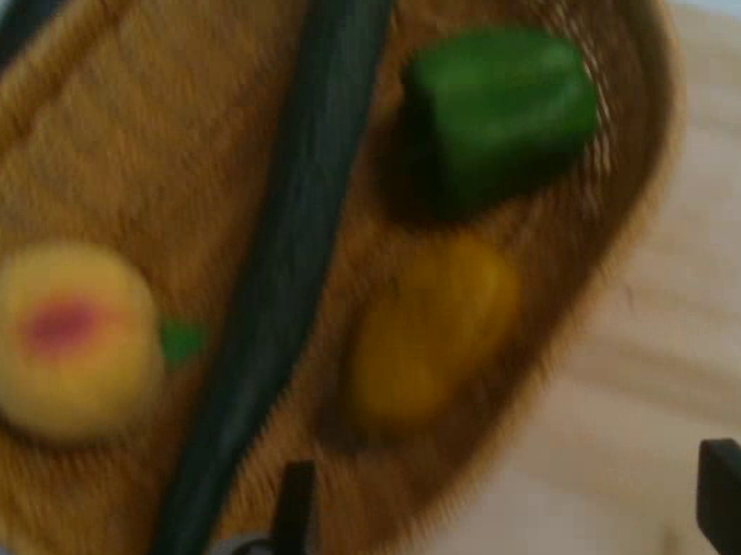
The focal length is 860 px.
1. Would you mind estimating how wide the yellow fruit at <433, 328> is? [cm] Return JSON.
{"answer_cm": 5.3}
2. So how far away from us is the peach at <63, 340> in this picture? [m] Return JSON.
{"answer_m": 0.351}
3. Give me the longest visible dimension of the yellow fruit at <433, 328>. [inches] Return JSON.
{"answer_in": 3.7}
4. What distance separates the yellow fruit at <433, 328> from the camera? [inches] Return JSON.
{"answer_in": 13.4}
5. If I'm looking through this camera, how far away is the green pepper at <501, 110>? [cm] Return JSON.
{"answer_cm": 36.8}
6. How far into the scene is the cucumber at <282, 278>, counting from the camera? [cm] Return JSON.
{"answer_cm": 36.2}
